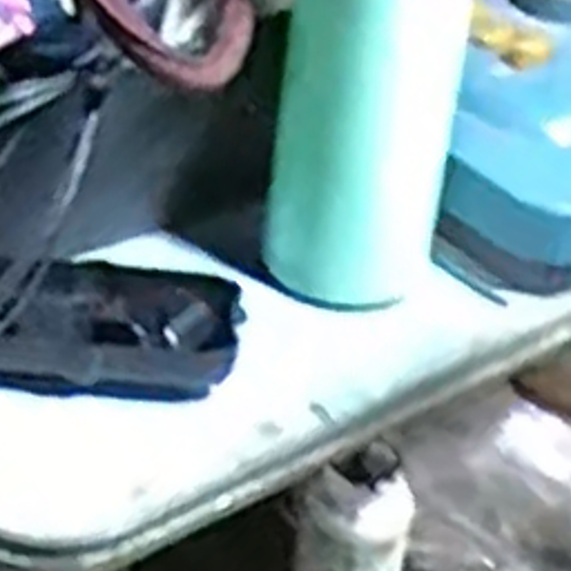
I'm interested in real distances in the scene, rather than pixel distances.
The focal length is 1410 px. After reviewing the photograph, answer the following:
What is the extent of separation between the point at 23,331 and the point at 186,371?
61mm

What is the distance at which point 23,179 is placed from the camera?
1.630 feet

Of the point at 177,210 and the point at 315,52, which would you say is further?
the point at 177,210

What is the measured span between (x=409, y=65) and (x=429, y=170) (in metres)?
0.050

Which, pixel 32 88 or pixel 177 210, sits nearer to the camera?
pixel 32 88

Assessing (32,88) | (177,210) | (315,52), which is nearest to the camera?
(32,88)

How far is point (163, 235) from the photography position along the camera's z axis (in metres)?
0.597

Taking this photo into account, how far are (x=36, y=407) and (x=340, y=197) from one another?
0.150 metres

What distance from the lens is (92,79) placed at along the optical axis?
48.7 cm

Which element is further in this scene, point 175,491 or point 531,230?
point 531,230

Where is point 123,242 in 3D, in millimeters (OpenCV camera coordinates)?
(-66, -18, 575)

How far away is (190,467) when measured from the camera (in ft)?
1.613

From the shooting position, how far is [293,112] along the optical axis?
542mm

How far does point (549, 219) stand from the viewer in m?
0.572

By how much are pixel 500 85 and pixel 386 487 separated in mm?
186

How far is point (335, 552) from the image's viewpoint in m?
0.653

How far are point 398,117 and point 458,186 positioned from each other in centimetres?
4.4

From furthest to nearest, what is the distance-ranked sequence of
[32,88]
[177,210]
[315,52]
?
[177,210] → [315,52] → [32,88]

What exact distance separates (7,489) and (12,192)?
0.106m

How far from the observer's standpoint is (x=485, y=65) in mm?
616

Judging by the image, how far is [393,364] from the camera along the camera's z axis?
21.07 inches

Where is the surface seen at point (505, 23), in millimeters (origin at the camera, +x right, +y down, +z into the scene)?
(96, -116, 638)

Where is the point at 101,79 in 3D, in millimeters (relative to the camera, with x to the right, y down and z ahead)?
(-64, -72, 490)
